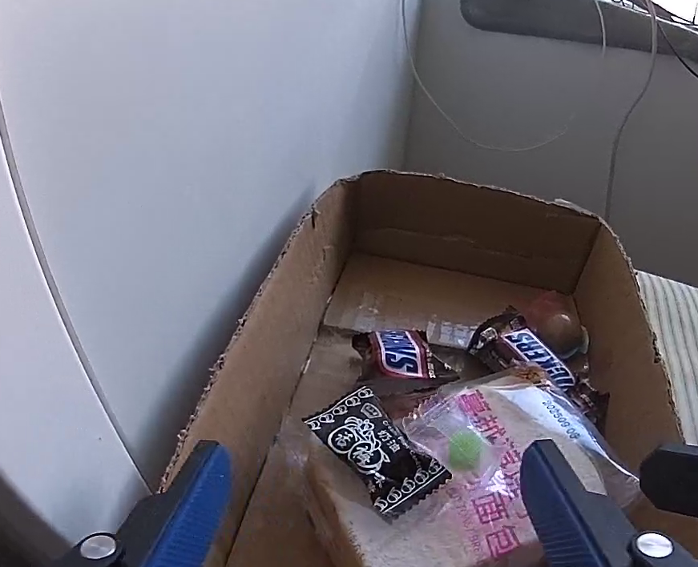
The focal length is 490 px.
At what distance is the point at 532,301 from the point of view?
0.984 ft

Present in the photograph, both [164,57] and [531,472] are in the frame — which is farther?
[164,57]

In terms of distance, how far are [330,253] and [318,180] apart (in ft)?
0.168

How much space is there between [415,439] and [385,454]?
0.014 meters

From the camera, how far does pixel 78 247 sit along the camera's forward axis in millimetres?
108

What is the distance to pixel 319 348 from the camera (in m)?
0.258

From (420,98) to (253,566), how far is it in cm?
61.7

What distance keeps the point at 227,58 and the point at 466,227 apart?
0.192 m

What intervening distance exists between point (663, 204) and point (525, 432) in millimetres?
605

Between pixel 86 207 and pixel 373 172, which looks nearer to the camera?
pixel 86 207

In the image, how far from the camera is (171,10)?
120 millimetres

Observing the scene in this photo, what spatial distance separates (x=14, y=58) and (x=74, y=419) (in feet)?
0.277

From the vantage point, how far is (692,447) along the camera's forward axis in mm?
92

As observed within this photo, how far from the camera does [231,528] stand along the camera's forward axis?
16.8 centimetres

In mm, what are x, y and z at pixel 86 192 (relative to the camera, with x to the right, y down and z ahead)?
(-64, -23, 107)

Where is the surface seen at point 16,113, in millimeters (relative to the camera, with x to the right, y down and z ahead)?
(-66, -35, 78)

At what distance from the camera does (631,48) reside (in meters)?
0.508

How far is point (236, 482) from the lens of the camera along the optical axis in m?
0.176

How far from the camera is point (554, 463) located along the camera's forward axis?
3.74 inches

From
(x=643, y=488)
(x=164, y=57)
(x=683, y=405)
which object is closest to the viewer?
(x=643, y=488)

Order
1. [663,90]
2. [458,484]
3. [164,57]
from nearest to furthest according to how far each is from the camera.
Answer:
[164,57]
[458,484]
[663,90]

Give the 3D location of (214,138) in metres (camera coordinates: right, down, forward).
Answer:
(-0.049, -0.053, 0.168)

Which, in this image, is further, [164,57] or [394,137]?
[394,137]
